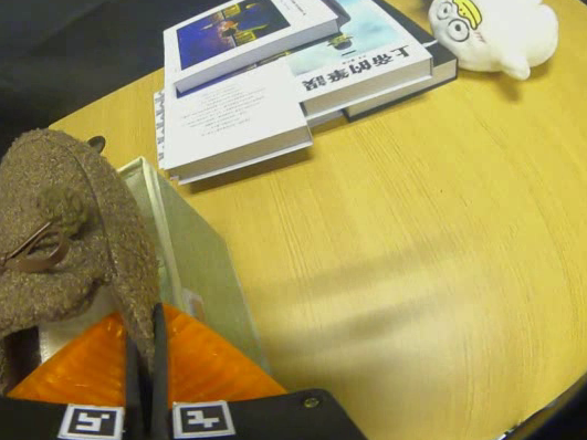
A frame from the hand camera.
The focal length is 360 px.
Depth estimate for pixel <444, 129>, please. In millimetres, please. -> 387 millimetres or so.
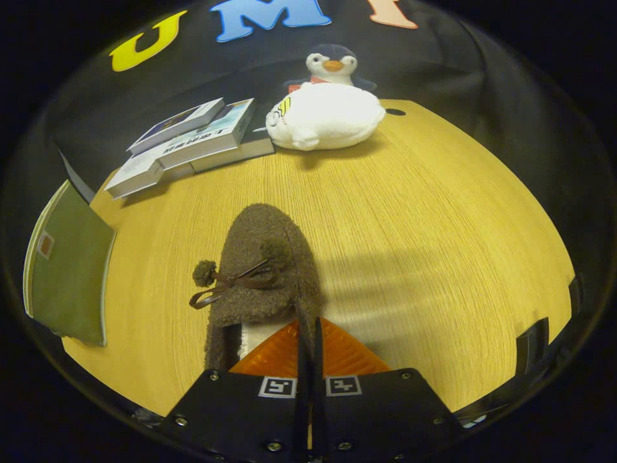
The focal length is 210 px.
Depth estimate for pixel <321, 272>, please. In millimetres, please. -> 206 millimetres or so.
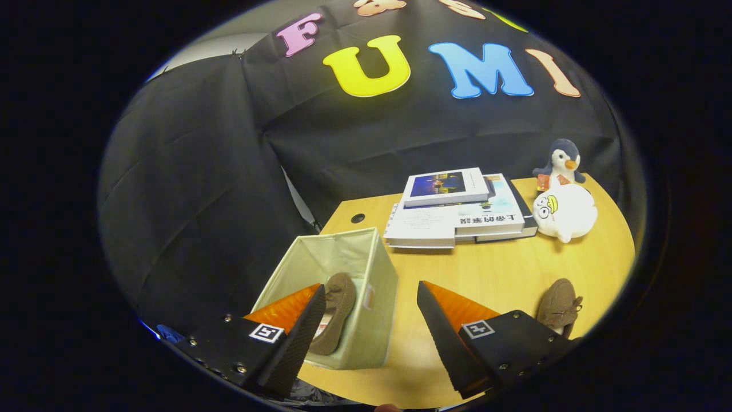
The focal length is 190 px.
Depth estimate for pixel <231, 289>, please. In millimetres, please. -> 590 millimetres or so.
